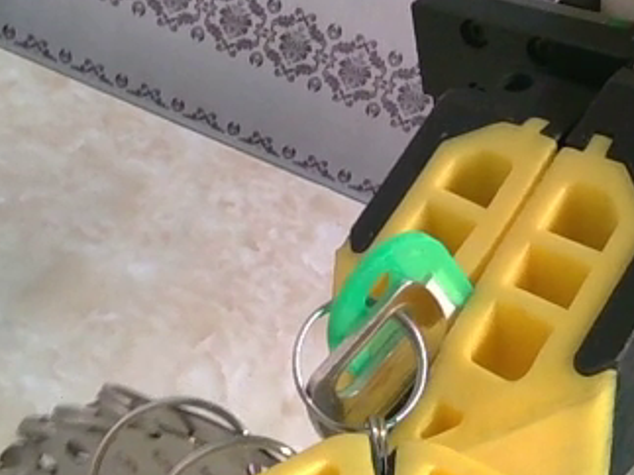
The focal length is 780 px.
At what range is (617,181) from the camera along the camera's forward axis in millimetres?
117

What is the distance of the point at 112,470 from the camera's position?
400 millimetres

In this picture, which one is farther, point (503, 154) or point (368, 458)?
point (503, 154)

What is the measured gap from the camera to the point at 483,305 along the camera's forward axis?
118 mm

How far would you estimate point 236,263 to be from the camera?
559 millimetres

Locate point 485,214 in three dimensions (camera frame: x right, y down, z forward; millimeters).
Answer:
(28, -4, 125)

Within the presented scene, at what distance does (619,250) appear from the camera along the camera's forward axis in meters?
0.11

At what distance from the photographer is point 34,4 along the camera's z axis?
749 mm

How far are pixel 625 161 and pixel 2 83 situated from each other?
612 millimetres

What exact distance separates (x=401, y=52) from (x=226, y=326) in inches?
12.46

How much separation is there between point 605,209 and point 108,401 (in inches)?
14.32

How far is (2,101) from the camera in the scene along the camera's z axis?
61.9 centimetres

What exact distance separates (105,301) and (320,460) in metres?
0.43

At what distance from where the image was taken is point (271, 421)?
18.16 inches

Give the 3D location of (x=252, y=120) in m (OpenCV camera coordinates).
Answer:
(-0.062, -0.115, 0.761)

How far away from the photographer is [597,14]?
14.4 centimetres

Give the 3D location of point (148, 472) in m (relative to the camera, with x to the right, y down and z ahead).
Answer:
(-0.085, 0.118, 0.404)

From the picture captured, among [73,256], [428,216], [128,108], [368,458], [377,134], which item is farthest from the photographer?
[377,134]

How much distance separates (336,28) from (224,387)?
1.186 feet

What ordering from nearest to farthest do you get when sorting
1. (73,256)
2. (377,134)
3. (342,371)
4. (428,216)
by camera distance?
(342,371), (428,216), (73,256), (377,134)

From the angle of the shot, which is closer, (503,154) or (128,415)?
(503,154)

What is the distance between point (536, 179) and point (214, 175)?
526 mm

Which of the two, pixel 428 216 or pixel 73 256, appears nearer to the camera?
pixel 428 216
